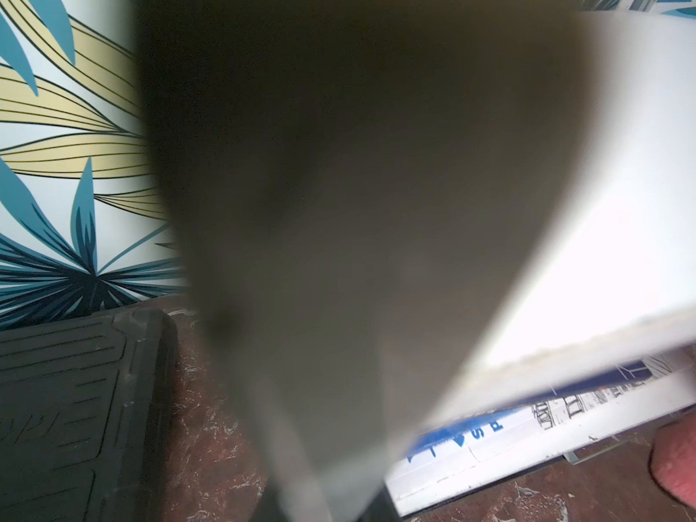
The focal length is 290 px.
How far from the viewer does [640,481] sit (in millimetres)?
347

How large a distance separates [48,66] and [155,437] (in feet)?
1.142

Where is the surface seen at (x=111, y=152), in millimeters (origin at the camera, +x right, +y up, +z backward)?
(-275, 118, -316)

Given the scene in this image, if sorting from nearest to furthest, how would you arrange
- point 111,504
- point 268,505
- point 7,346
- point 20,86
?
point 268,505 < point 111,504 < point 20,86 < point 7,346

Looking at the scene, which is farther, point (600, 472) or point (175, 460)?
point (600, 472)

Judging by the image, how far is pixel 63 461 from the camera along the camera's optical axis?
228 millimetres

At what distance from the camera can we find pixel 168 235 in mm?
406

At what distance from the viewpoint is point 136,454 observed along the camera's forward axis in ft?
0.796

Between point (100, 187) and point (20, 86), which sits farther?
point (100, 187)

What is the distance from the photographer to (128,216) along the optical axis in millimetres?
365

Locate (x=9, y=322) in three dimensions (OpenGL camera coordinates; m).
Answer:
(-0.478, -0.081, -0.371)

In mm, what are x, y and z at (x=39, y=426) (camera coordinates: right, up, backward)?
(-282, -142, -243)

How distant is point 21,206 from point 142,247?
12.9 centimetres

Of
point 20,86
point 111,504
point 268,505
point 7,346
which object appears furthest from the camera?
point 7,346

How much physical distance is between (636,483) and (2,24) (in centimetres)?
74.6

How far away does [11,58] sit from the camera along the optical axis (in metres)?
0.238

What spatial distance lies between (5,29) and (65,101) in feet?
0.191

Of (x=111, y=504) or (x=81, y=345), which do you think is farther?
(x=81, y=345)

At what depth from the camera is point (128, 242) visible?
1.259 ft

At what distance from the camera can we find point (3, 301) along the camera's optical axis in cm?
35.3

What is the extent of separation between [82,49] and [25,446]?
0.344 m

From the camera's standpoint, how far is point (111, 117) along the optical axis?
0.297m

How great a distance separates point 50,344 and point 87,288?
0.416 ft
